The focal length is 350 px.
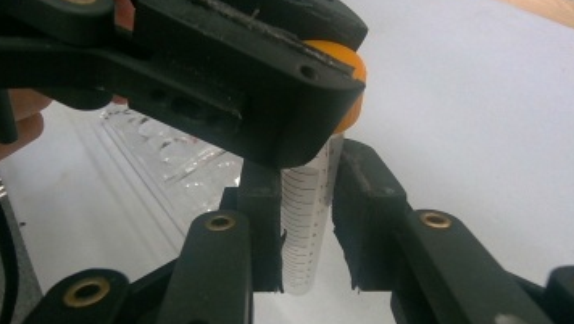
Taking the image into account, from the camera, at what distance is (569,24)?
0.386m

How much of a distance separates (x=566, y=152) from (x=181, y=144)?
283mm

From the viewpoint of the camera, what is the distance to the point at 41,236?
22.3cm

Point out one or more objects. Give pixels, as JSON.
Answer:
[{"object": "clear graduated tube", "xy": [305, 221]}]

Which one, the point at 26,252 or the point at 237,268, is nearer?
the point at 237,268

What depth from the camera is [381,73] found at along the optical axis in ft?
1.044

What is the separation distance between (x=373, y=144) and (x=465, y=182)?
68 millimetres

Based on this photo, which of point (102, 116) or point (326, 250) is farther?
point (102, 116)

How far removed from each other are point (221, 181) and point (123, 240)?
0.073 meters

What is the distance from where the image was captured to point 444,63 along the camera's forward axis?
324 millimetres

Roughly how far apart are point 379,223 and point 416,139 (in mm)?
209

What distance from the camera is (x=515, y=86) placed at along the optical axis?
0.991 ft

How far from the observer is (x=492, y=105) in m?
0.288

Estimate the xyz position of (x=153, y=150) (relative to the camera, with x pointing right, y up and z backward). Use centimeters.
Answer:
(-10.1, 0.8, -26.5)

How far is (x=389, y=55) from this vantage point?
0.335 metres

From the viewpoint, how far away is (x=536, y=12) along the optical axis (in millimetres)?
404

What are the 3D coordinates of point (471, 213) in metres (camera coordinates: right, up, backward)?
(0.119, -0.033, -0.226)

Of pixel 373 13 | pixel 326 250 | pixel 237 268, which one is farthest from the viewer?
pixel 373 13
